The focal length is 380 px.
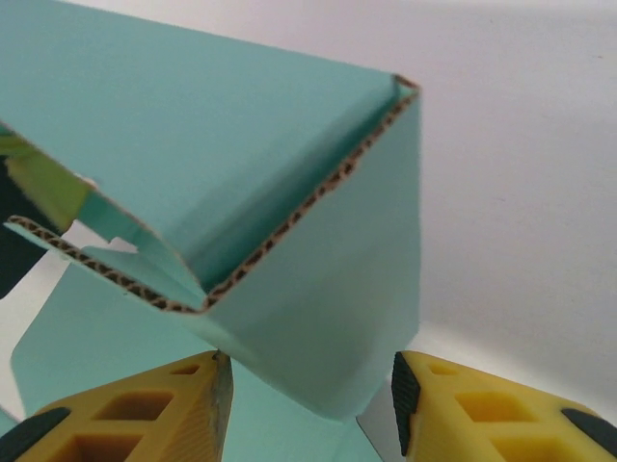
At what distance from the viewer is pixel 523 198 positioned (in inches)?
5.56

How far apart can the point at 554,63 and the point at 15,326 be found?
1.192ft

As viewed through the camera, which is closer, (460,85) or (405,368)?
(405,368)

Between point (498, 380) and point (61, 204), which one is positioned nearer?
point (498, 380)

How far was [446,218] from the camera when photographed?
0.153m

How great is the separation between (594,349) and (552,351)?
12mm

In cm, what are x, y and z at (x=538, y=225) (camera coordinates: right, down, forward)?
(8.4, -0.2, 13.7)

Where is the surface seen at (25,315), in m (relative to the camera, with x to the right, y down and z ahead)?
(-0.208, 0.062, 0.272)

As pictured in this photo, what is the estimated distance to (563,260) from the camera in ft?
0.433

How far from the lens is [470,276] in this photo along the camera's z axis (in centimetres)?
14.5

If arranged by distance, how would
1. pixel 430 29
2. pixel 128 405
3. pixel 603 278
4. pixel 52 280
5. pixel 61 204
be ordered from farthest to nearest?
pixel 52 280 > pixel 430 29 > pixel 61 204 > pixel 603 278 > pixel 128 405

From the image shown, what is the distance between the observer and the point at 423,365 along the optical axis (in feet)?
0.267

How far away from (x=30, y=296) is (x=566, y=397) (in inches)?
12.91

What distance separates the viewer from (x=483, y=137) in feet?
0.498

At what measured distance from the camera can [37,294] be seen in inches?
10.65

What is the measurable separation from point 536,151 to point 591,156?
17 millimetres

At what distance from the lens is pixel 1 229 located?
5.76 inches
